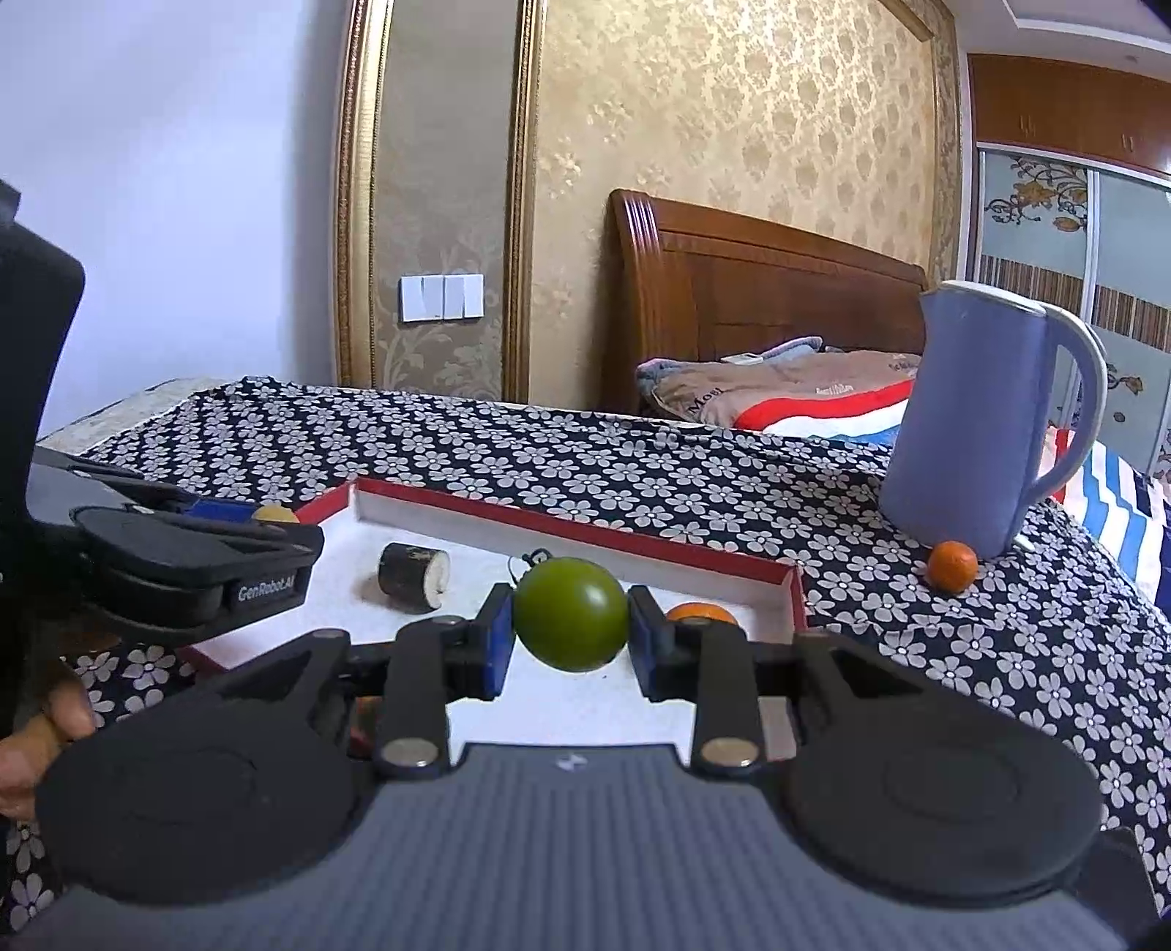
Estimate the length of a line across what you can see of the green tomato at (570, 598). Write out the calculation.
Real size: about 2.8 cm
Edge pixels: (570, 557), (570, 671)
Size in the image = 671 - 557 = 114 px
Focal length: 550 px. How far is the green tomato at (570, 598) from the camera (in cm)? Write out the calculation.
Depth = focal length * real size / size in the image = 550 * 2.8 / 114 = 13.5 cm
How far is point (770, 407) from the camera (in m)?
1.042
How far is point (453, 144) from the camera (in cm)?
94.8
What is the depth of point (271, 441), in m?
0.550
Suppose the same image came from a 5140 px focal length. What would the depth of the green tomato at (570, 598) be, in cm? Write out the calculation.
Depth = focal length * real size / size in the image = 5140 * 2.8 / 114 = 126.2 cm
